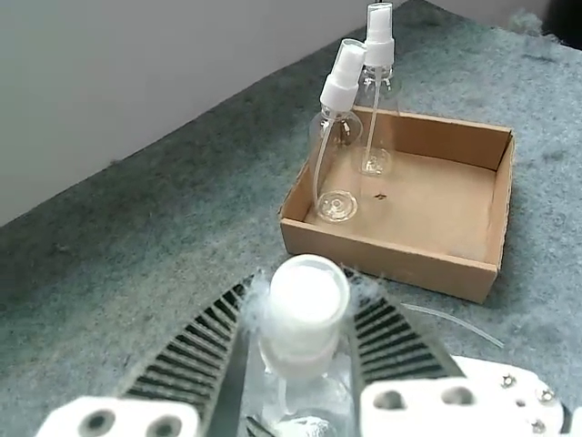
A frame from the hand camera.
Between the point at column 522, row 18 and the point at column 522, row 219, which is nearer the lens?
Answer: The point at column 522, row 219
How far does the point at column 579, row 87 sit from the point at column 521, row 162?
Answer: 14.7cm
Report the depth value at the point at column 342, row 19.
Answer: 55.5cm
